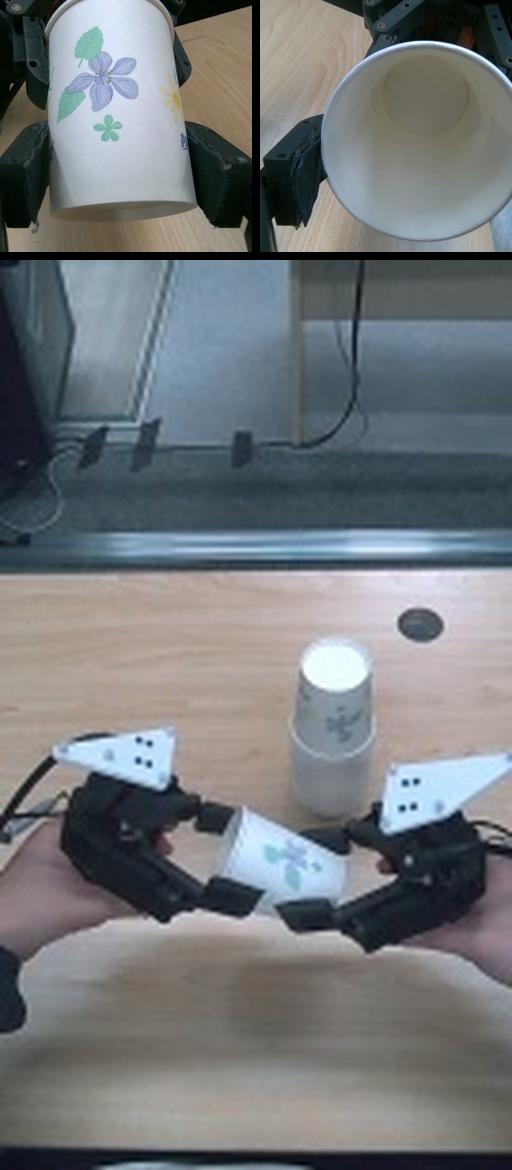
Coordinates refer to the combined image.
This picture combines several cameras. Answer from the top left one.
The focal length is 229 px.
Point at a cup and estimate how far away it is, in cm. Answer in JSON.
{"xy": [118, 110], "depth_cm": 7.5}
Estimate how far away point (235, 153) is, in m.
0.069
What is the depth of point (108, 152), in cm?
7.1
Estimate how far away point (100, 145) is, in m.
0.072
